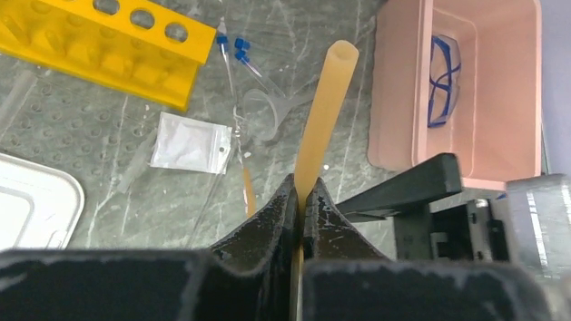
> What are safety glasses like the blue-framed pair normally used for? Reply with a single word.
Protection
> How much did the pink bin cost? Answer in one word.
Unknown
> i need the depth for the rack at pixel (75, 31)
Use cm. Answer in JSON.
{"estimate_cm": 40.6}
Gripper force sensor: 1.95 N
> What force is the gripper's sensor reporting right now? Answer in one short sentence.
The gripper force sensor reads 1.95 N.
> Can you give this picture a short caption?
Gripper holding a wooden stick over lab supplies
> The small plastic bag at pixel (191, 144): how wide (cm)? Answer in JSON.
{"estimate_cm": 5.8}
